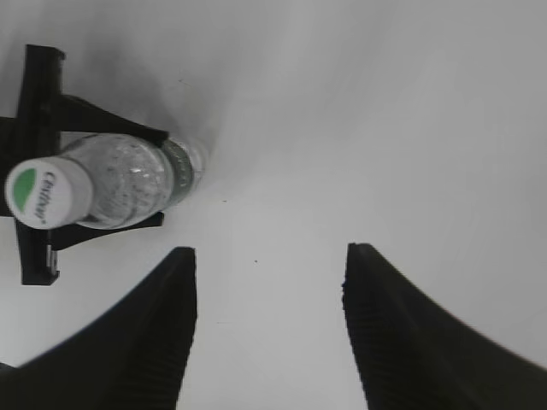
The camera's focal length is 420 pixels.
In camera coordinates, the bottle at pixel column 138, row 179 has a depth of 25.5 cm.
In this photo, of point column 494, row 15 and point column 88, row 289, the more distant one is point column 88, row 289.
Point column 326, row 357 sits 35.7 cm from the camera.
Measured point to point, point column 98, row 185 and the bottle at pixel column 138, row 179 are 4.4 cm apart.
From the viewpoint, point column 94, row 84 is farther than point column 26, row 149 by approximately 9.8 cm.
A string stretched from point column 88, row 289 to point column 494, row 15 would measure 40.2 cm.
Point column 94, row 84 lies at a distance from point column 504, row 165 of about 34.1 cm.
